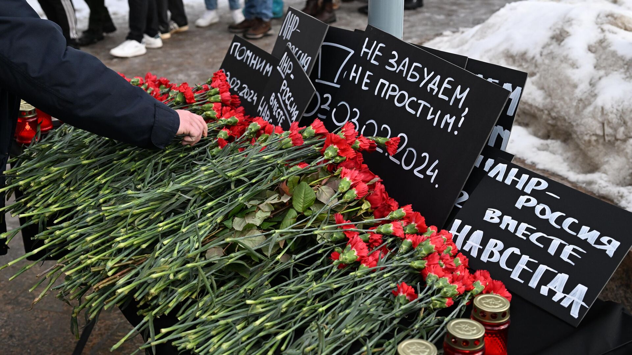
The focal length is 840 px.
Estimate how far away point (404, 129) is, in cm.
240.9
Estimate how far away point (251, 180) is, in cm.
217.5
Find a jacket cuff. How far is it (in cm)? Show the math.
Pixel: (164, 126)
Endpoints: (160, 148), (167, 106)
Span in the image = sqrt((167 - 160)**2 + (148 - 106)**2) = 43 px
Actual span ~ 11.7 cm
Distance from the camera = focal length * actual span / span in the image = 840 * 11.7 / 43 = 228.6 cm
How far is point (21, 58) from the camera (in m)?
2.140
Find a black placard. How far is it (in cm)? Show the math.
Pixel: (414, 119)
Endpoints: (363, 33), (460, 191)
Span in the image = sqrt((460 - 363)**2 + (191 - 33)**2) = 185 px
Actual span ~ 52.4 cm
Distance from the camera = focal length * actual span / span in the image = 840 * 52.4 / 185 = 237.9 cm
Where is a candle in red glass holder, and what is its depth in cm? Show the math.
Pixel: (26, 124)
Endpoints: (24, 143), (28, 104)
Span in the image = sqrt((28 - 24)**2 + (143 - 104)**2) = 39 px
Actual span ~ 13.2 cm
Distance from the camera = focal length * actual span / span in the image = 840 * 13.2 / 39 = 284.3 cm
